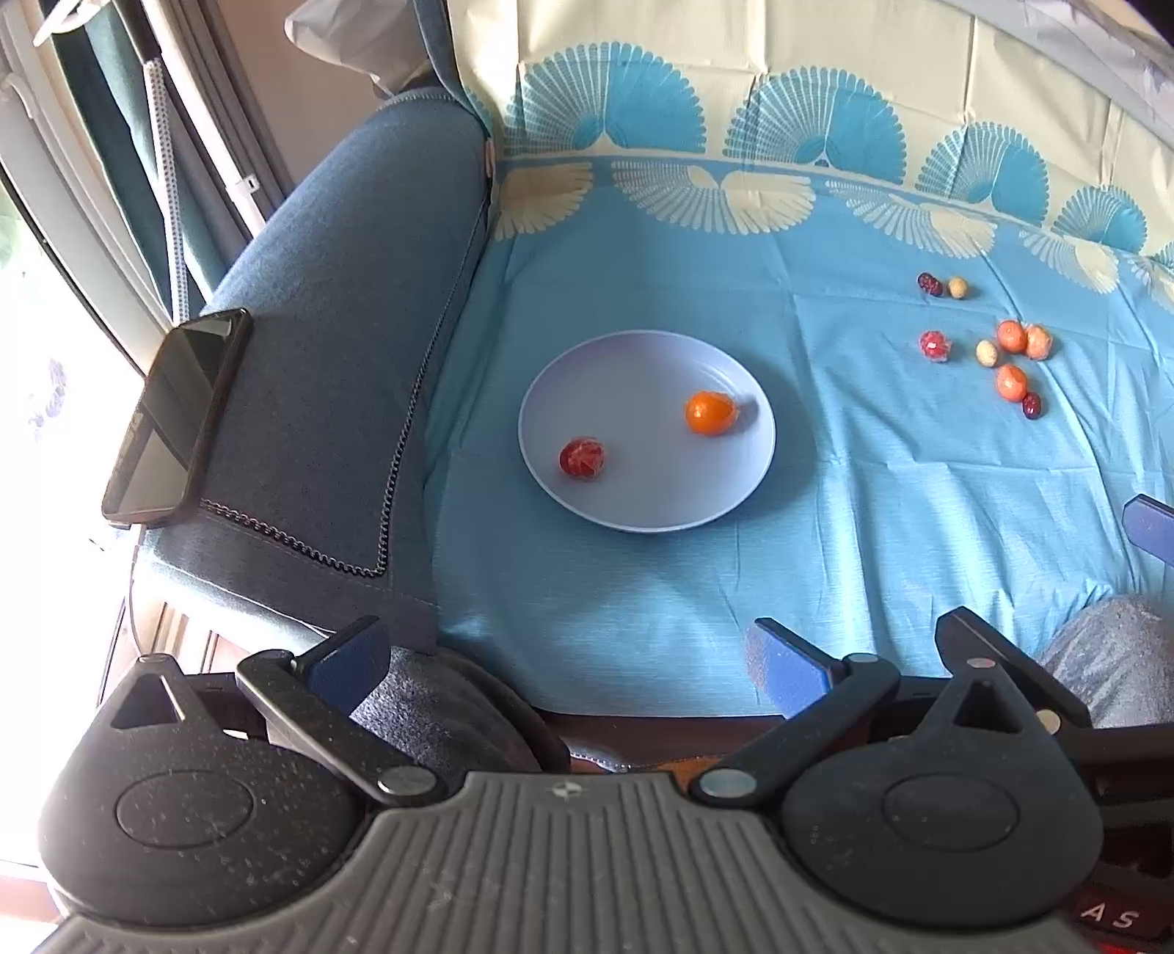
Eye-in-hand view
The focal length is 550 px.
Q: To stop the phone from being pushed sideways into the orange fruit near (711, 412), which side of the phone should a stopper go on, left or right, as the camera sees it?
A: right
Q: Which is nearer the left edge of the frame, the orange fruit near (711, 412) or the phone?
A: the phone
Q: Of the phone and the orange fruit near (711, 412), is the orange fruit near (711, 412) the one that isn't nearer the camera?
A: yes
